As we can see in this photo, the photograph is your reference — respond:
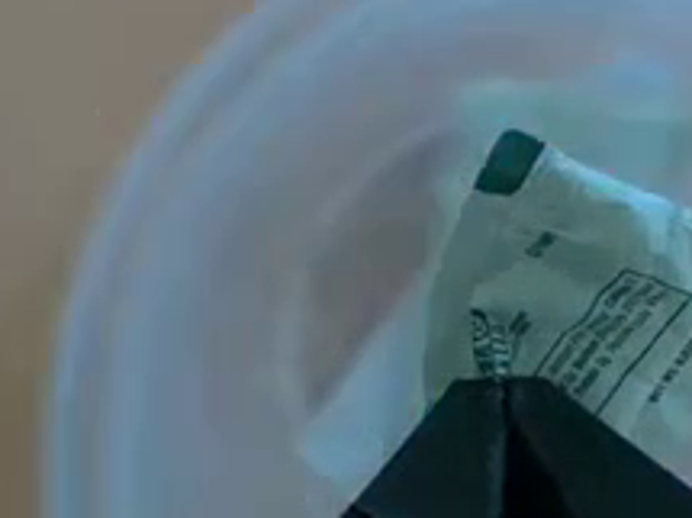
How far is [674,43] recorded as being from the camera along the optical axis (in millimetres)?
136

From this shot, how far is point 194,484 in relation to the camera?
0.139 meters

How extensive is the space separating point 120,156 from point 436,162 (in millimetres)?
40

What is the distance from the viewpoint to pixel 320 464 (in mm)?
139

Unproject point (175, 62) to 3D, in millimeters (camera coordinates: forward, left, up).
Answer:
(132, 21, 25)

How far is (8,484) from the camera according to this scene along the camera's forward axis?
13.7 centimetres

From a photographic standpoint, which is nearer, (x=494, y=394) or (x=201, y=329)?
(x=494, y=394)

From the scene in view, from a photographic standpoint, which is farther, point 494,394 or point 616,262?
point 616,262

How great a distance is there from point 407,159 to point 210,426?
0.043m

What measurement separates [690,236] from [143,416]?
7.3 centimetres

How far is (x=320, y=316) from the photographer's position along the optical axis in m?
0.137

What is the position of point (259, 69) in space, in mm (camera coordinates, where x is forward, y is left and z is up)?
(133, 11, 24)

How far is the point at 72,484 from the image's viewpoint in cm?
13.7

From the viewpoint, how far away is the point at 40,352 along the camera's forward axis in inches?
5.31

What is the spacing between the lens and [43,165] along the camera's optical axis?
0.132 m

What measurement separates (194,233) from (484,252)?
0.124 ft

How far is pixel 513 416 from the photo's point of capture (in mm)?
94

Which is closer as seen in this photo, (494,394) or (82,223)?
(494,394)

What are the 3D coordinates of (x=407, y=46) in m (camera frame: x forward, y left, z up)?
(0.134, -0.008, 0.027)
